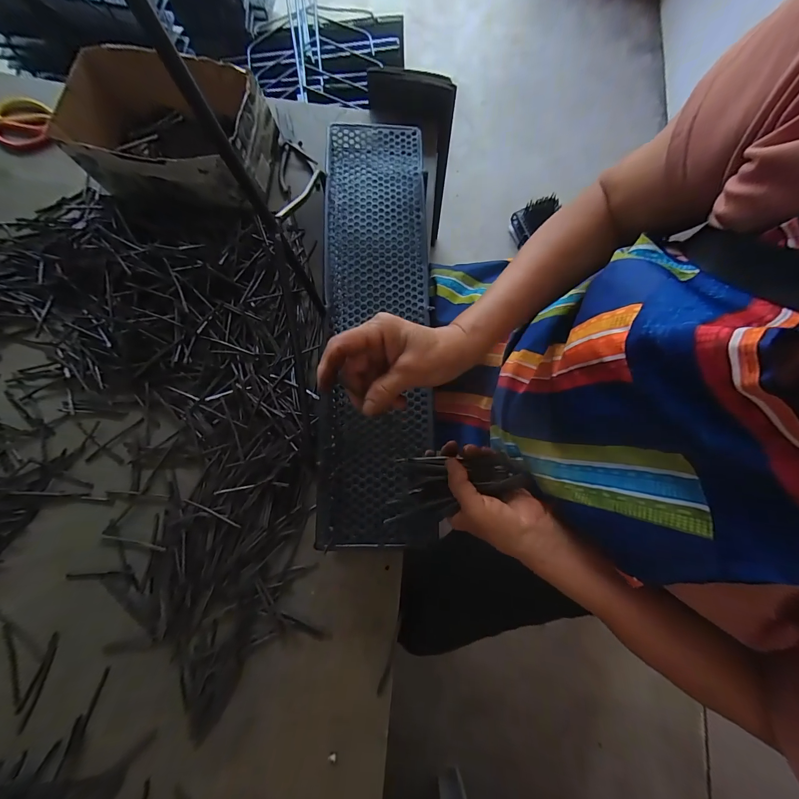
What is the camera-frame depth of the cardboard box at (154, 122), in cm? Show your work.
Opposite edges: (52, 113), (277, 142)
True size parallel to the image plane ≈ 36.7 cm
Size in pixels = sqrt((277 - 52)^2 + (142 - 113)^2) = 227 px
Focal length ≈ 340 px
Distance = focal length * true size / size in pixels = 340 * 36.7 / 227 = 55.0 cm
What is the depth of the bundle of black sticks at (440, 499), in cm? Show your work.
Opposite edges: (388, 503), (529, 486)
True size parallel to the image plane ≈ 15.3 cm
Size in pixels = sqrt((529 - 388)^2 + (503 - 486)^2) = 142 px
Distance = focal length * true size / size in pixels = 340 * 15.3 / 142 = 36.6 cm
